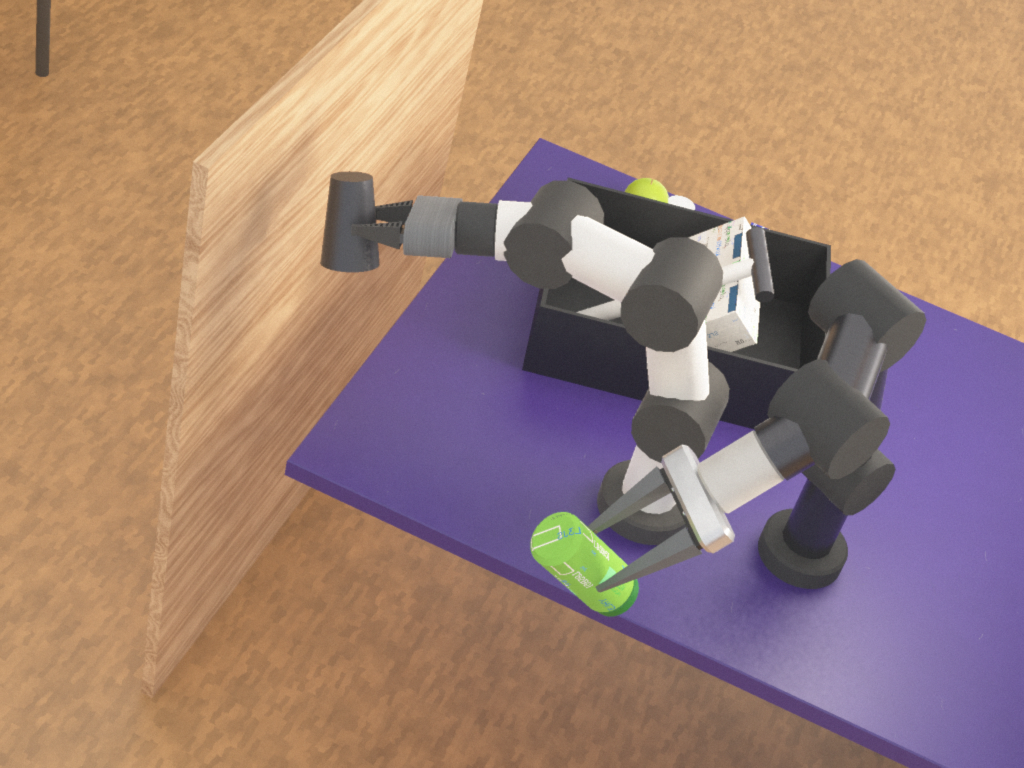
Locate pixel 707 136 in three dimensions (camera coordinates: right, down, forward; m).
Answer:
(0.448, -0.567, 4.042)

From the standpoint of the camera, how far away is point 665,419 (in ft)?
6.946

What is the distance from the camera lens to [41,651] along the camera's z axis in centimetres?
267.8

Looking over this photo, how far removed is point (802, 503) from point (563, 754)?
737 millimetres

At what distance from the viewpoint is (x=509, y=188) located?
273.2cm

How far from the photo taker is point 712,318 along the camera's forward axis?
2.397 metres

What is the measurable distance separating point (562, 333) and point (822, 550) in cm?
45.4

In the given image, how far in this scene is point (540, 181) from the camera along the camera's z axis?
276.1 centimetres

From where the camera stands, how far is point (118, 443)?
301.0 centimetres

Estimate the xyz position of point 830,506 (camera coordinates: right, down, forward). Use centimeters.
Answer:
(39.3, 15.1, 217.7)

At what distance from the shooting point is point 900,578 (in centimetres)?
230.1

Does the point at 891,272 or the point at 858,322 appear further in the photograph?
the point at 891,272

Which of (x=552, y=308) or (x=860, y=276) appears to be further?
(x=552, y=308)

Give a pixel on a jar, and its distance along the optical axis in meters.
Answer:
(581, 563), 1.840 meters

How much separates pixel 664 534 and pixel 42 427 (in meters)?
1.258

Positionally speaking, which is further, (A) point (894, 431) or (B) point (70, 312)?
(B) point (70, 312)

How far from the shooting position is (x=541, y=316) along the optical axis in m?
2.370

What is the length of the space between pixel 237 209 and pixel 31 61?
71.41 inches
